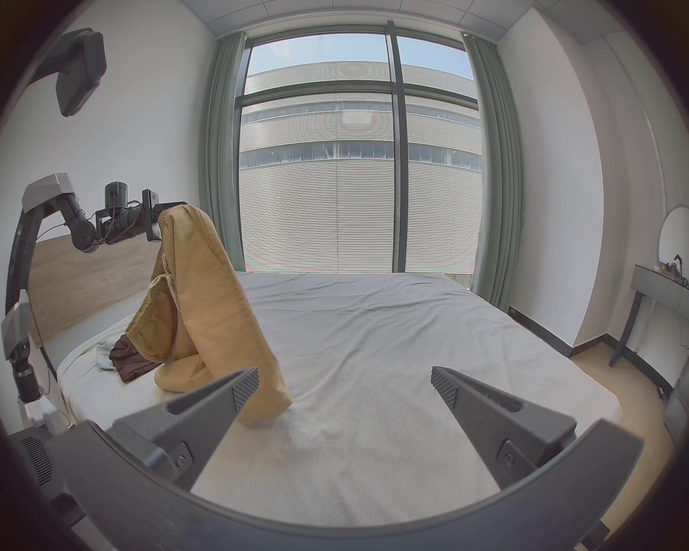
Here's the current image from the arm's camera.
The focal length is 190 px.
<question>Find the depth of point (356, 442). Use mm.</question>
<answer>278 mm</answer>
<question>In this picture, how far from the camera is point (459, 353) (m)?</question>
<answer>0.503 m</answer>
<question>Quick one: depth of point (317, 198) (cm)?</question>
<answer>149.1 cm</answer>
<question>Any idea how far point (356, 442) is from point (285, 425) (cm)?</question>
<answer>15.1 cm</answer>
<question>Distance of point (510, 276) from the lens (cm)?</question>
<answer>129.5 cm</answer>
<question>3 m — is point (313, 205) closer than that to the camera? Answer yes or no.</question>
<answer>yes</answer>
